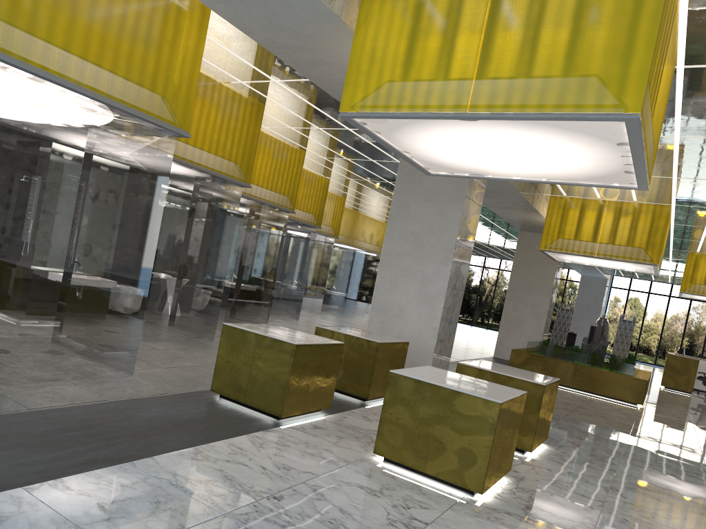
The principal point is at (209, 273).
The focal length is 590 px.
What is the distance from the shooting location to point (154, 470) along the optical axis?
5680 mm

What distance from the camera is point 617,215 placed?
1755 cm

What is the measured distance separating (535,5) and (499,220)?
22.6m

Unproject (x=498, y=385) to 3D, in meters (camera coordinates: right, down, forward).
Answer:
(3.78, 1.47, 7.73)

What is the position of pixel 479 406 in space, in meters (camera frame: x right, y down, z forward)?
(3.01, 1.49, 6.58)

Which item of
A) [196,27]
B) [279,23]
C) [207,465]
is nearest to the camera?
[207,465]

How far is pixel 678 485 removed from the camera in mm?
8973

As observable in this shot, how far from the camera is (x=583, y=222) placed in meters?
18.1

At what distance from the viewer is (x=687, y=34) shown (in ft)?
23.7

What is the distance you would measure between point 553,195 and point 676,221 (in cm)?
424

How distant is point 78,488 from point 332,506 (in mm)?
2414

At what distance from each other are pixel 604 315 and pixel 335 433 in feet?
59.8

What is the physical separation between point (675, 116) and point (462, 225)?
404 centimetres

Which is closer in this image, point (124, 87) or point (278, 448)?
point (278, 448)

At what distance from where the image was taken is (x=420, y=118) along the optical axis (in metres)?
6.74

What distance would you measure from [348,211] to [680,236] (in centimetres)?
1476

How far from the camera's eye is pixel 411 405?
704 cm

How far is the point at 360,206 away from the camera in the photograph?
30836 millimetres

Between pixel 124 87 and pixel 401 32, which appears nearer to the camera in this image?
pixel 401 32

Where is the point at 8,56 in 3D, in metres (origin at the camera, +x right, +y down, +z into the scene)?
(-2.27, -2.46, 6.67)

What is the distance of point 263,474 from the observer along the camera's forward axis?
6133 millimetres

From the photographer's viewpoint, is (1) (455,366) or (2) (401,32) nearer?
(2) (401,32)

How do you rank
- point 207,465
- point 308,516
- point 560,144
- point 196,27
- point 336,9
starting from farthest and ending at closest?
point 196,27 > point 336,9 > point 560,144 > point 207,465 > point 308,516
